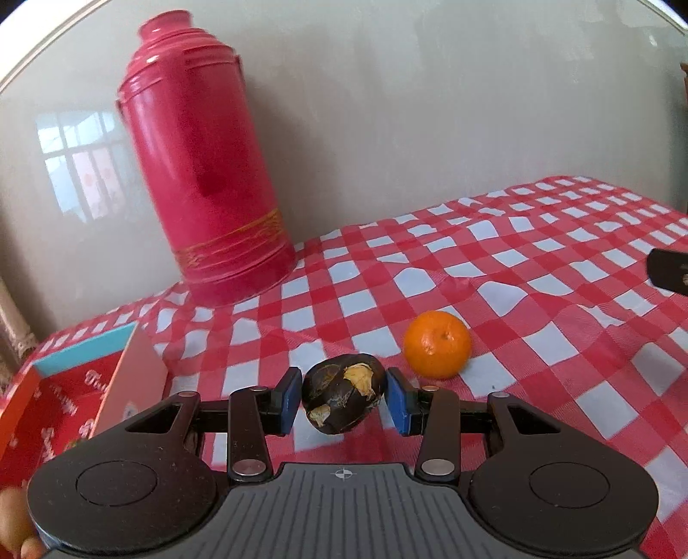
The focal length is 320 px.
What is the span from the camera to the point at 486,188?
0.481 m

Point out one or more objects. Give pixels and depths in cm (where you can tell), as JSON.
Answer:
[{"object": "open red gift box", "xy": [65, 387]}, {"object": "red thermos flask", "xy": [207, 159], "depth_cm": 26.4}, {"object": "mandarin", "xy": [437, 344], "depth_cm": 17.3}, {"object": "table", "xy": [538, 275], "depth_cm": 25.2}]

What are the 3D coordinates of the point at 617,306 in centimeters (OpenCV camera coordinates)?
(21.9, 0.7, 18.8)

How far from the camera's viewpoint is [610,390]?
0.441 feet

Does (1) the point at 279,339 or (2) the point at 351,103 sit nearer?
(1) the point at 279,339

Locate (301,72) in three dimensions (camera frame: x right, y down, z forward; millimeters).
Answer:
(-59, -312, 365)

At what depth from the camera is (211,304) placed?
0.344 metres

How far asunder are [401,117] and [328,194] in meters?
0.161

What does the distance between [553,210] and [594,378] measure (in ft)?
0.997

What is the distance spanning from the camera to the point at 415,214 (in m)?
0.451

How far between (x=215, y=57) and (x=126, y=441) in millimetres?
343

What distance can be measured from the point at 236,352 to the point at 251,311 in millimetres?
64

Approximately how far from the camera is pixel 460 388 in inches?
6.93

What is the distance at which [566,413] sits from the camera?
0.138 meters

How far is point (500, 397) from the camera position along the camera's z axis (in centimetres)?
9.2

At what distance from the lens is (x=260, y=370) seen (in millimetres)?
240

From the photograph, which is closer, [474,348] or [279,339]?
[474,348]

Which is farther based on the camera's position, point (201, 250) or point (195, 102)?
point (201, 250)
